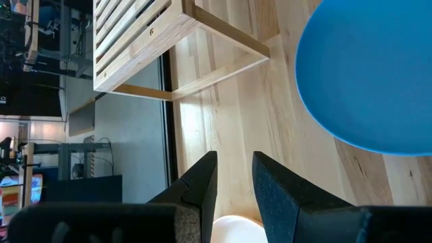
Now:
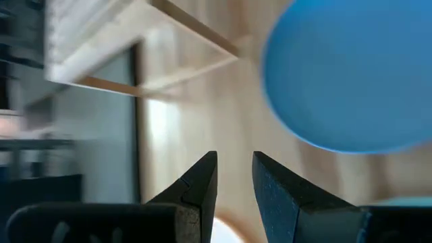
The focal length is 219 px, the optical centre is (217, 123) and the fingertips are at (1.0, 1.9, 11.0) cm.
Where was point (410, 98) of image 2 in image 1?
out of view
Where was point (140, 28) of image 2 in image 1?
[174, 36]
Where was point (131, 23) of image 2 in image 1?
[165, 32]
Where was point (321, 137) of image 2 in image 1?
[362, 138]
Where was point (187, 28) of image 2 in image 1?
[218, 32]
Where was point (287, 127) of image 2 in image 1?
[323, 126]
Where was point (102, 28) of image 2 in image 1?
[138, 39]
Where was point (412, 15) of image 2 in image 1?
out of view
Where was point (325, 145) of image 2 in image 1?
[365, 145]
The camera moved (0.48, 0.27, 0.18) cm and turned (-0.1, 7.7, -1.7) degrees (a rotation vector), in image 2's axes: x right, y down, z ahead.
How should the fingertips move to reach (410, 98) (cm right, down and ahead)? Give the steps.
In image 1: out of view, so can't triangulate
Estimated depth: about 20.7 cm
Right of the camera: about 18.4 cm
Down from the camera: about -2.4 cm
From the fingertips = (right, down, depth) - fingertips = (18.4, -2.4, 20.7) - (1.0, 1.9, 11.0) = (17.4, -4.3, 9.7) cm
Between the fingers? no
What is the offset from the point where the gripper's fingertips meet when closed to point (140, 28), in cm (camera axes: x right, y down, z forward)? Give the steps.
In image 1: (174, 36)
Lens distortion: small
Corrected for the turn = (174, 36) rotated by (0.1, -7.7, 1.7) degrees = (145, 31)
Parallax in x = 145 - 140 = 5 px, too small to triangulate
Estimated depth: about 23.3 cm
Right of the camera = (x - centre x) * depth / focal length = (140 - 217) * 23.3 / 219 = -8.2 cm
Down from the camera = (y - centre y) * depth / focal length = (28 - 123) * 23.3 / 219 = -10.1 cm
From the fingertips = (right, down, depth) - fingertips = (-8.2, -10.1, 23.3) - (1.0, 1.9, 11.0) = (-9.2, -12.0, 12.3) cm
Between the fingers? no
